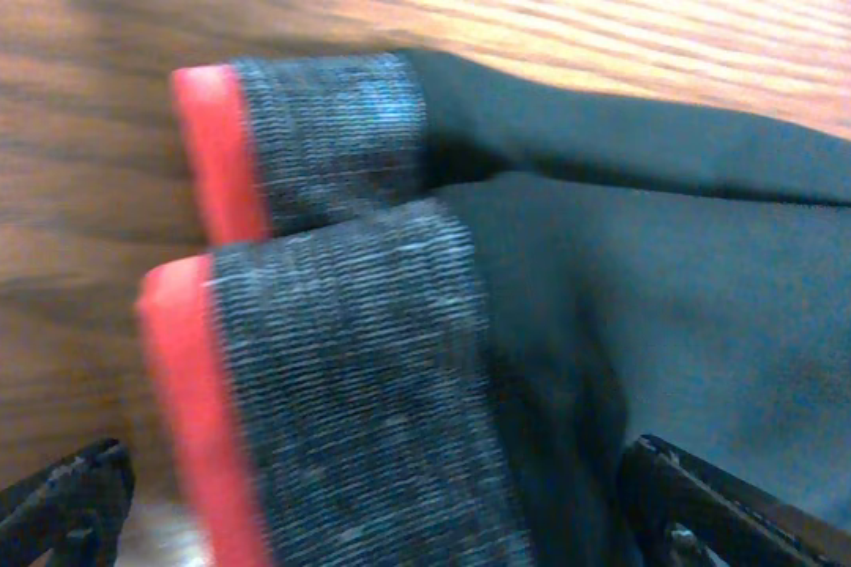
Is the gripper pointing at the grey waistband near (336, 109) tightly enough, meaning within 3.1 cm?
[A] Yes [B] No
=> [B] No
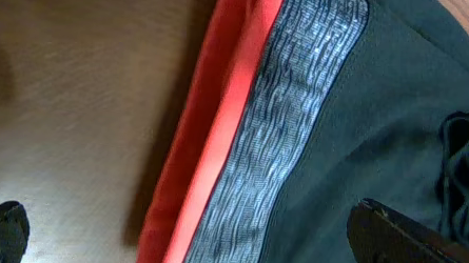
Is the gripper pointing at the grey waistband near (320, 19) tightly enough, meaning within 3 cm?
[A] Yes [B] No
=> [B] No
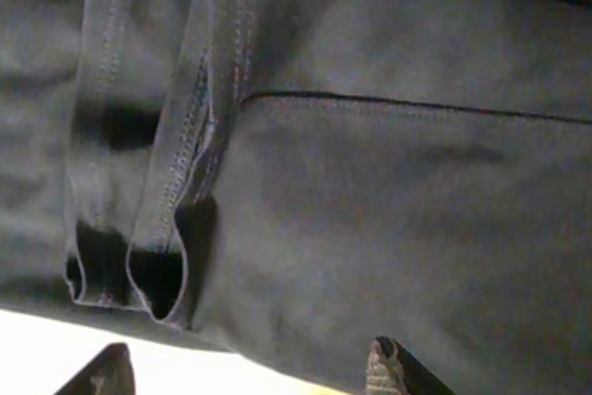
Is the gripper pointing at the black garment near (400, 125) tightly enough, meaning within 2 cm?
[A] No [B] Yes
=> [A] No
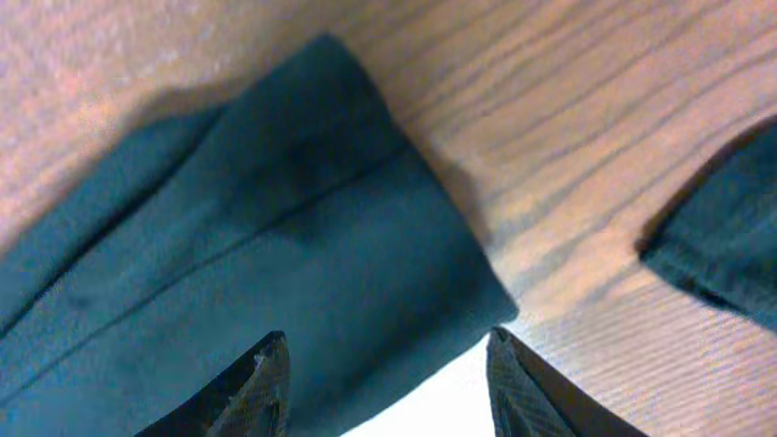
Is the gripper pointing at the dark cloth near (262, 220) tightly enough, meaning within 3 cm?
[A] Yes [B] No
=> [B] No
